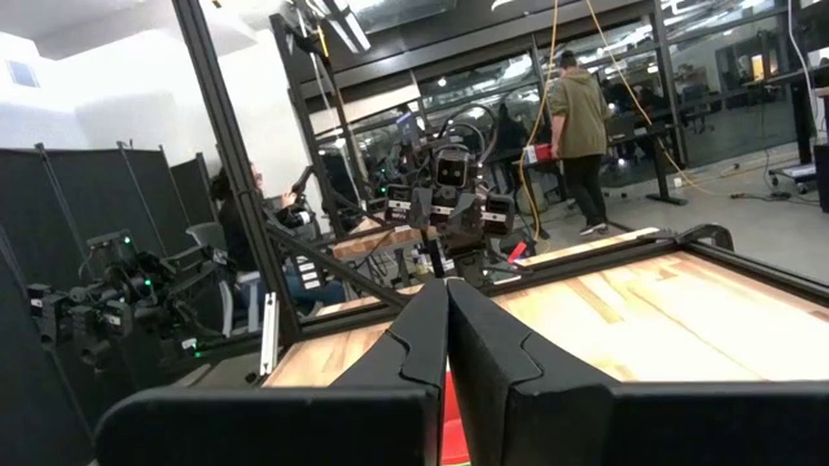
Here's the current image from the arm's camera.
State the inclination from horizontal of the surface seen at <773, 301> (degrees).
about 0°

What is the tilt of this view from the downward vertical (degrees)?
about 79°

